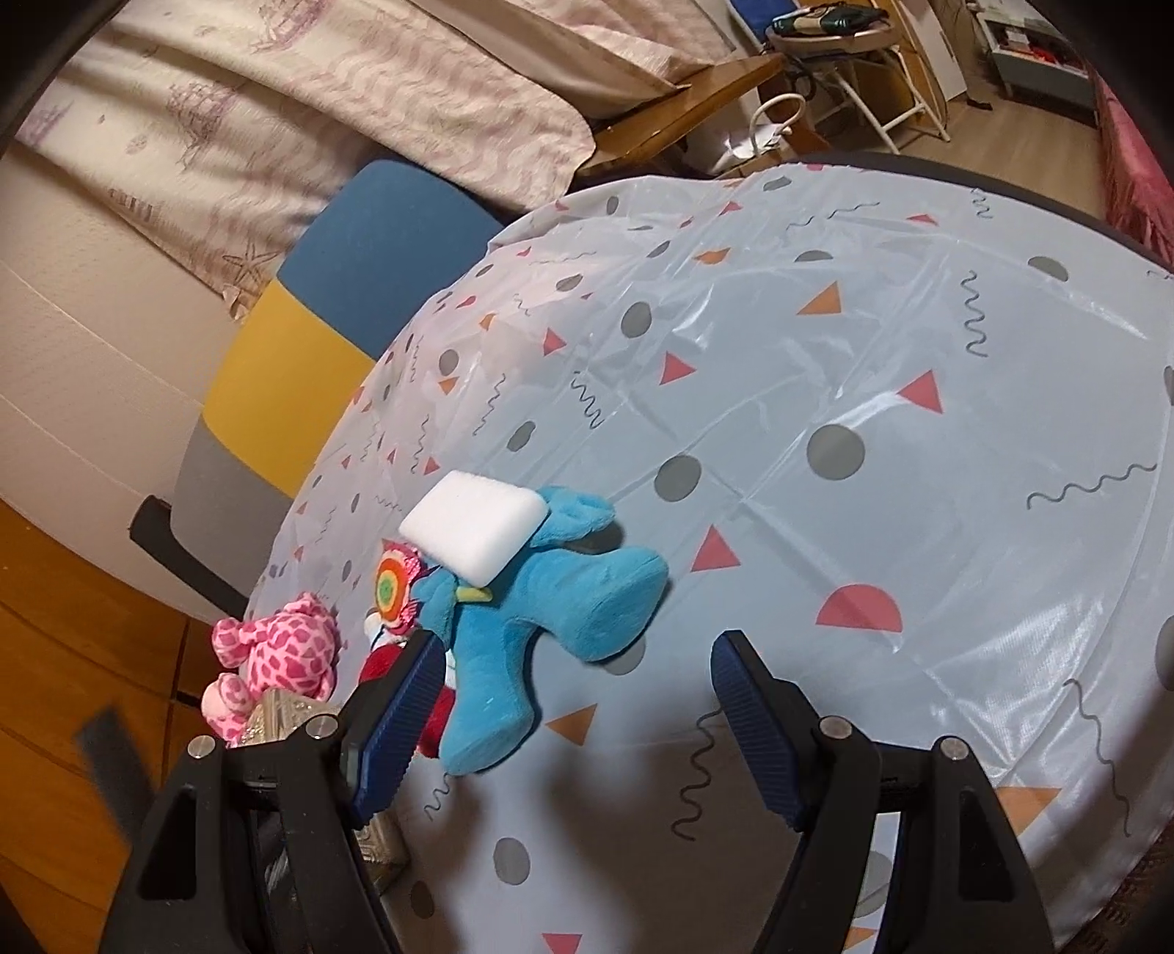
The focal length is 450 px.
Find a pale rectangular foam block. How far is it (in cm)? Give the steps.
Location: (470, 525)
Edges: (438, 562), (504, 483)
Size in the image = √((504 - 438)² + (562 - 483)²) = 103 px
Actual size ≈ 5.6 cm
Depth = focal length × actual size / size in the image = 450 × 5.6 / 103 = 24.5 cm
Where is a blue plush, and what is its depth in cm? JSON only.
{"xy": [596, 601], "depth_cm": 20.1}
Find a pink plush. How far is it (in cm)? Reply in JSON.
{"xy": [287, 650], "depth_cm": 36.1}
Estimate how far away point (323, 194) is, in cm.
70.9
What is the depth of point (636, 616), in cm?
21.2
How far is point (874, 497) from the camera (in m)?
0.173
